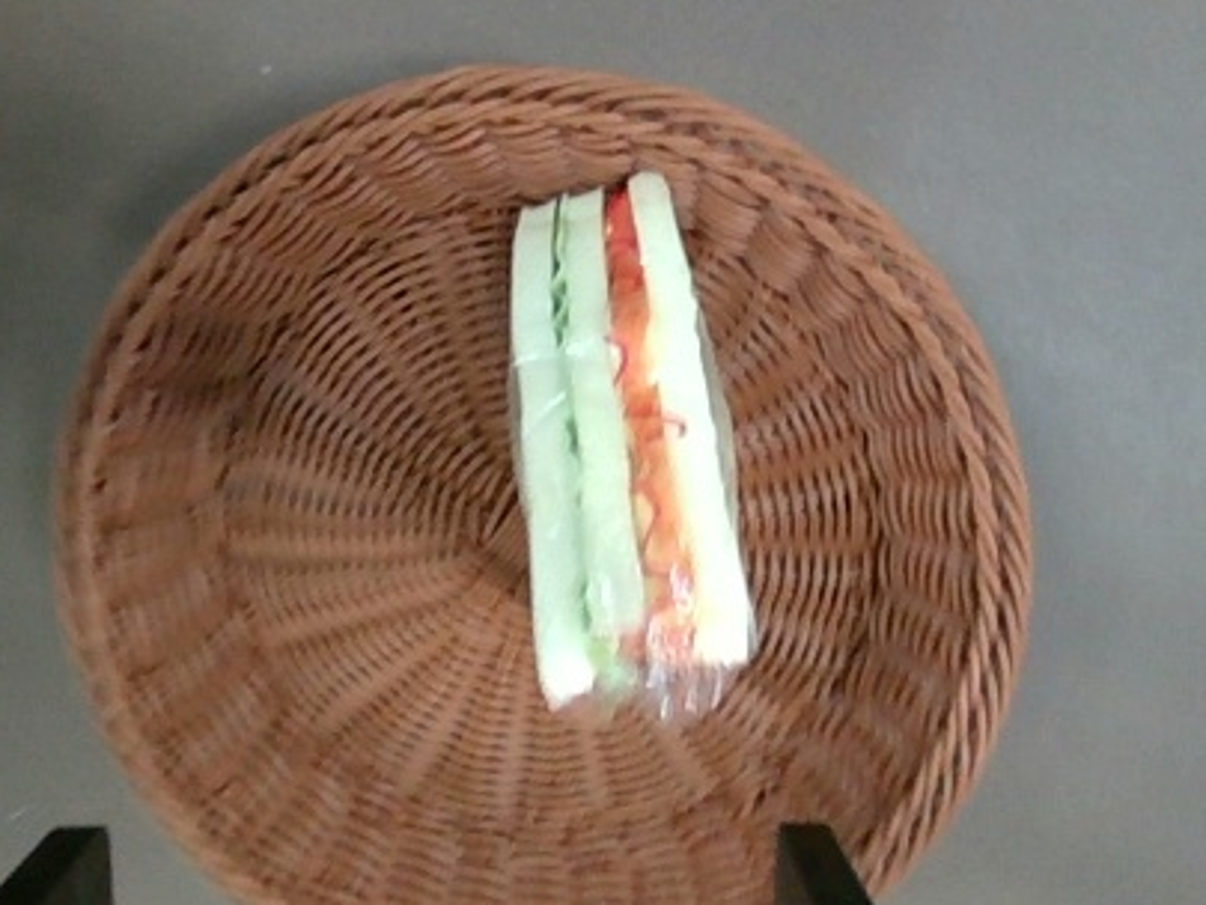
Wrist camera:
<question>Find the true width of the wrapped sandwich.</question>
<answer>The real-world width of the wrapped sandwich is close to 53 millimetres.</answer>
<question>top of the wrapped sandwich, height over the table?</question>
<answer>Measured up from the table, the highest point of the wrapped sandwich is at 131 millimetres.</answer>
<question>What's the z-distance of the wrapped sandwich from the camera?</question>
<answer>The range from the camera to the wrapped sandwich is 292 millimetres.</answer>
